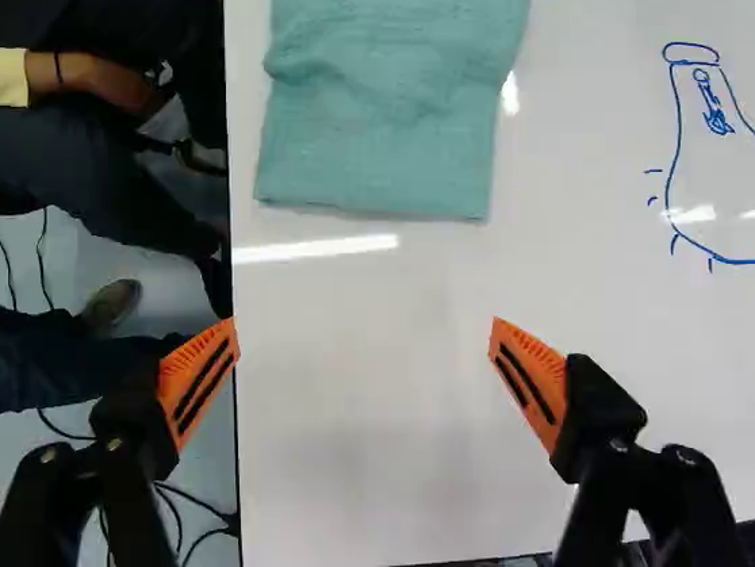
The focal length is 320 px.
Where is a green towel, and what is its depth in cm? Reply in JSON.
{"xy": [387, 80], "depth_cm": 21.4}
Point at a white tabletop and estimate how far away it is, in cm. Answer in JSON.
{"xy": [360, 460], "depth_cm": 19.3}
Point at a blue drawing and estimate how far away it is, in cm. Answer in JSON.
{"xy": [715, 121], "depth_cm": 22.3}
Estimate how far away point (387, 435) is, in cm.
19.5
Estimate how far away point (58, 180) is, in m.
0.479
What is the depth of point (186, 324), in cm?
101.5
